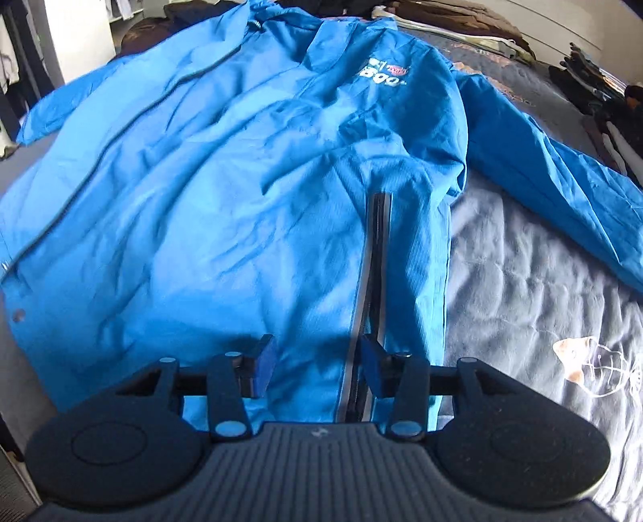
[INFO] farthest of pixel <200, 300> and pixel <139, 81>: Pixel <139, 81>
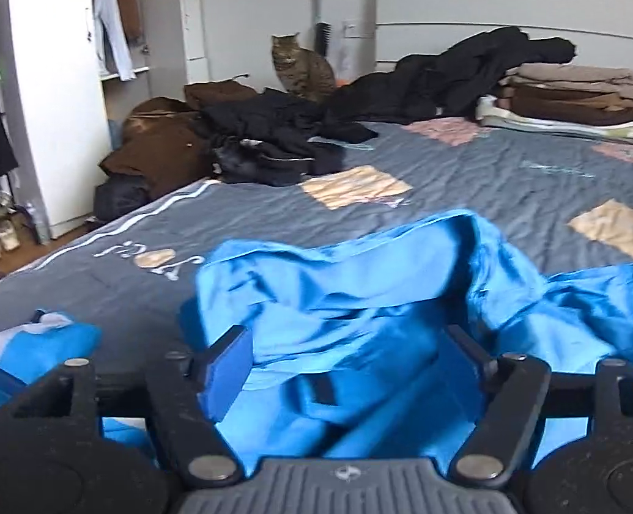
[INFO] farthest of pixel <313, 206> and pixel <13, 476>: Pixel <313, 206>
